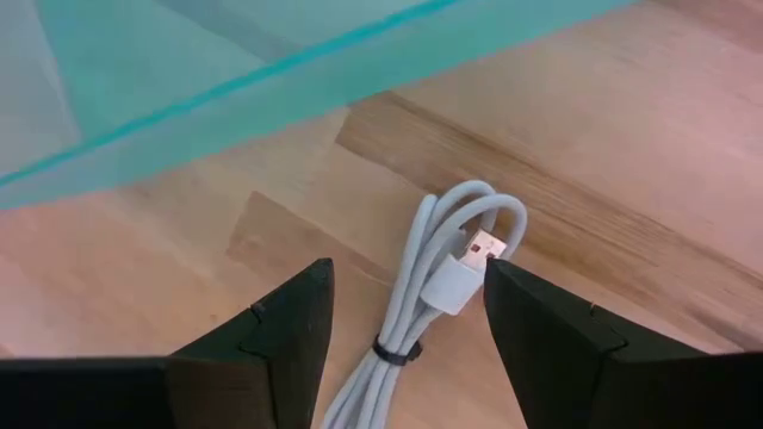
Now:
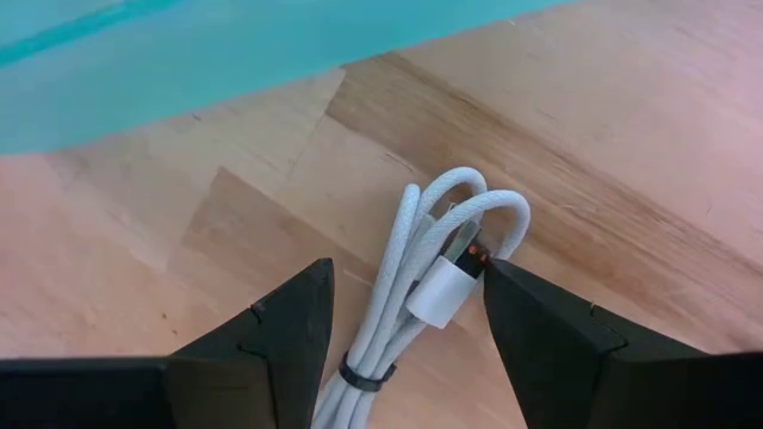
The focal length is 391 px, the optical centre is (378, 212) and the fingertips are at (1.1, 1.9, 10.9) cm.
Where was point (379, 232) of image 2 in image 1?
[388, 238]
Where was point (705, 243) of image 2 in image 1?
[659, 232]
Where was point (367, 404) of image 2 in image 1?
[394, 376]
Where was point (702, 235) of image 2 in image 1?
[656, 225]
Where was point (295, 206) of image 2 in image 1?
[315, 220]
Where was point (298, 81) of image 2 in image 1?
[312, 118]
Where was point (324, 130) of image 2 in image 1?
[335, 155]
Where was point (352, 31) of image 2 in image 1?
[354, 76]
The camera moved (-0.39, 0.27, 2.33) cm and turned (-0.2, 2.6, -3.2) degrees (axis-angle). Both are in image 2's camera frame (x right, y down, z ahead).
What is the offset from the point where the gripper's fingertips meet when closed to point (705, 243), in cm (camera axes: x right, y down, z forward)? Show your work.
Match in image 1: (659, 232)
Lens distortion: small
Without the rotation = (659, 232) rotated by (0.2, -2.6, 3.2) degrees = (631, 245)
Parallax in x = 631 - 705 = -74 px
Pixels from centre = 631 - 378 = 253 px
Depth = (focal length * move right - pixels from centre * move ahead) / parallax = (391 * (-0.39) - 253 * 2.33) / (-74) = (-152.49 - 589.49) / (-74) = -741.98 / (-74) = 10.0 cm
Right of the camera = (x - centre x) * depth / focal length = (705 - 378) * 10.0 / 391 = 8.4 cm
Down from the camera = (y - centre y) * depth / focal length = (243 - 212) * 10.0 / 391 = 0.8 cm
From the fingertips = (right, down, depth) - fingertips = (8.4, 0.8, 10.0) - (1.1, 1.9, 10.9) = (7.3, -1.1, -0.9) cm
Between the fingers? no
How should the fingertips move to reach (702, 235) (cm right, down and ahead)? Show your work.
Match in image 1: (656, 225)
Lens distortion: small
Without the rotation = (656, 225) rotated by (0.2, -2.6, 3.2) degrees = (629, 238)
Parallax in x = 629 - 702 = -73 px
Pixels from centre = 629 - 378 = 251 px
Depth = (focal length * move right - pixels from centre * move ahead) / parallax = (391 * (-0.39) - 251 * 2.33) / (-73) = (-152.49 - 584.83) / (-73) = -737.32 / (-73) = 10.1 cm
Right of the camera = (x - centre x) * depth / focal length = (702 - 378) * 10.1 / 391 = 8.4 cm
Down from the camera = (y - centre y) * depth / focal length = (235 - 212) * 10.1 / 391 = 0.6 cm
From the fingertips = (right, down, depth) - fingertips = (8.4, 0.6, 10.1) - (1.1, 1.9, 10.9) = (7.3, -1.3, -0.8) cm
Between the fingers? no
